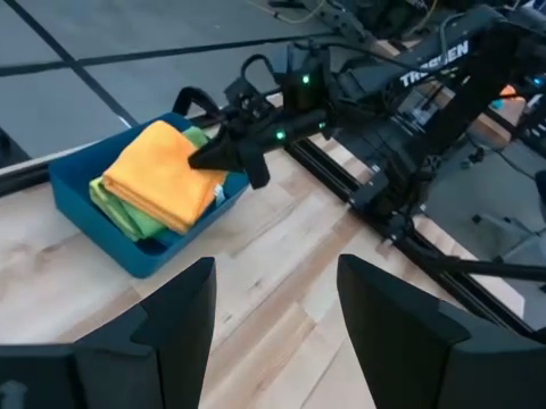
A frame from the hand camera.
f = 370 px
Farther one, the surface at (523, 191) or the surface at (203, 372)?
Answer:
surface at (523, 191)
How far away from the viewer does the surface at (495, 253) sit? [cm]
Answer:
277.3
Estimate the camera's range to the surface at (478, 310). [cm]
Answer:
73.5
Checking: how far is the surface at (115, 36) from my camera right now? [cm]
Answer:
239.2
